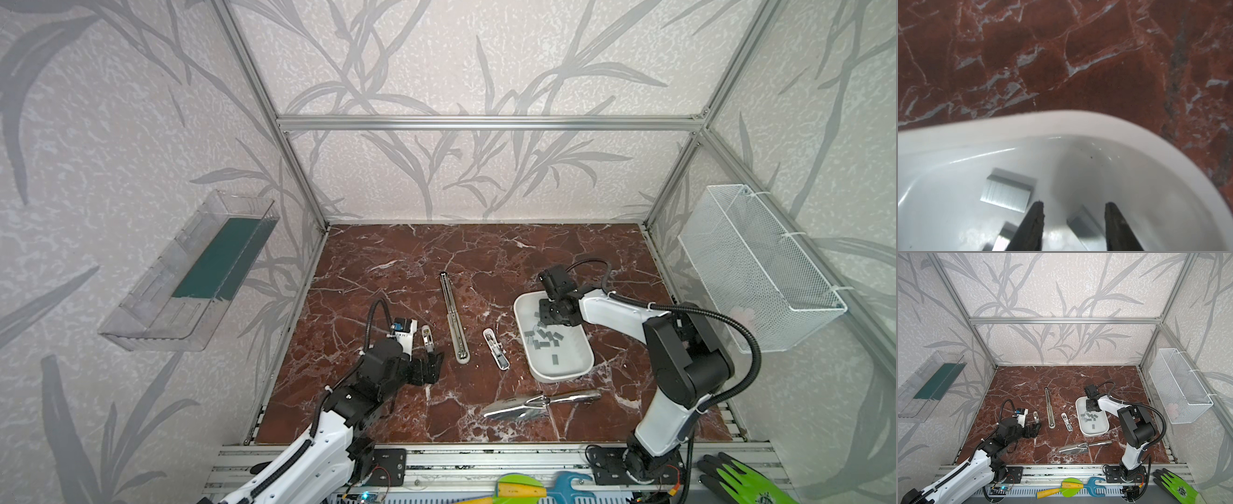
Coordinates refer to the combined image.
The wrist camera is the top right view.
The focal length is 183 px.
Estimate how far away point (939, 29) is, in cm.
10.9
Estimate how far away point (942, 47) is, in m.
0.109
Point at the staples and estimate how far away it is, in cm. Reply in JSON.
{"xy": [1084, 224], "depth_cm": 10.9}
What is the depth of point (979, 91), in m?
0.111
